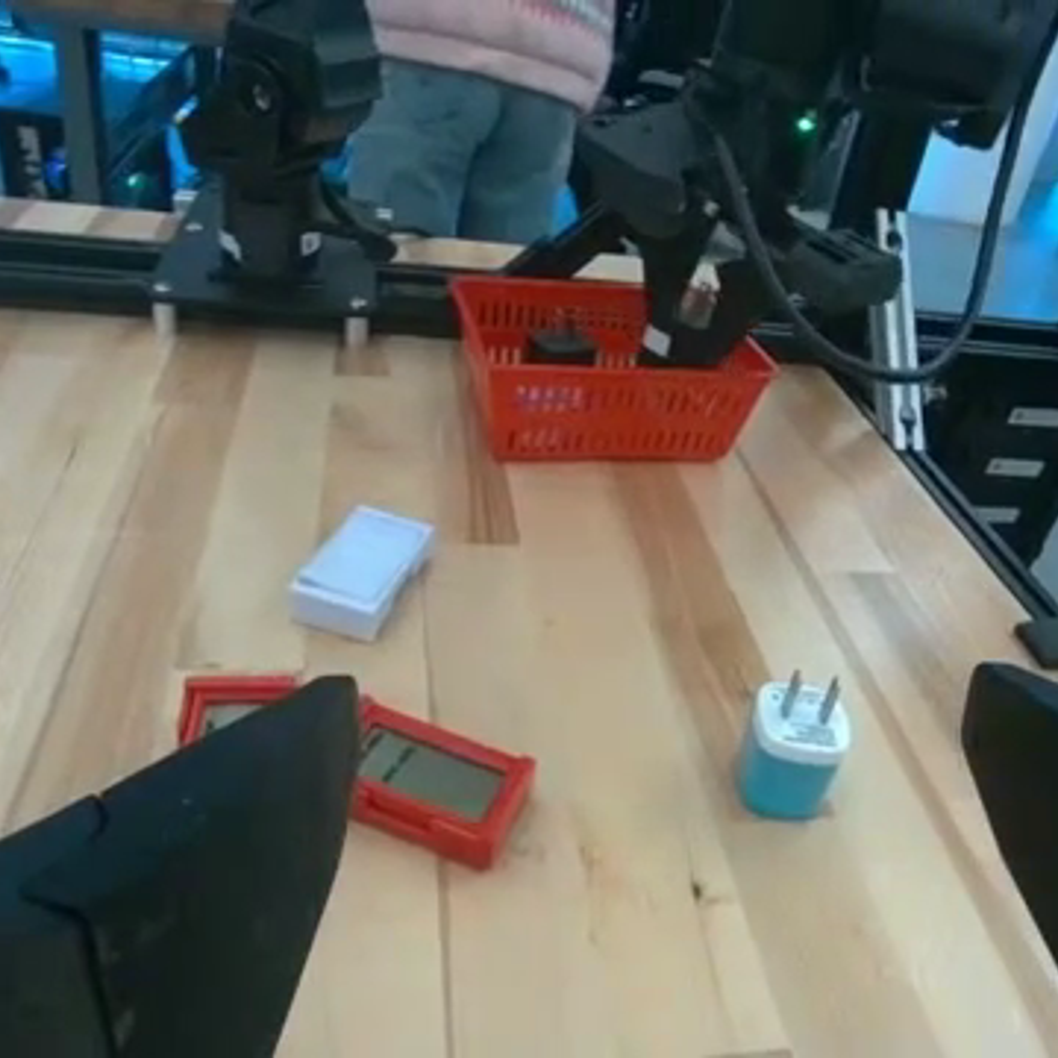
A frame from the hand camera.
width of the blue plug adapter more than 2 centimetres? yes
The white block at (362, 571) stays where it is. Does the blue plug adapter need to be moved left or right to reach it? left
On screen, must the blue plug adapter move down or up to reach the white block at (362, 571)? up
